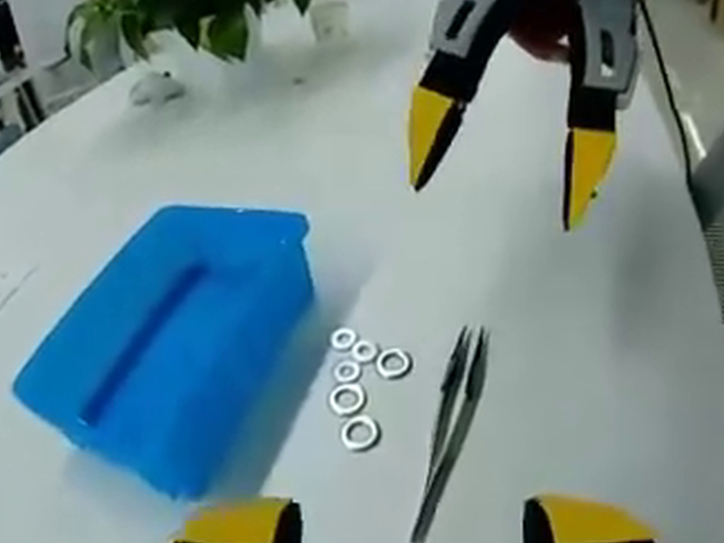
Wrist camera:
pixel 385,14 depth:
38.6 inches.
pixel 255,521 observed depth:
3.7 inches.
closest between pixel 137,258 and pixel 499,128:
Pixel 137,258.
further back: pixel 56,398 or pixel 197,338:
Pixel 197,338.
pixel 284,410 z distance from camera:
9.2 inches.
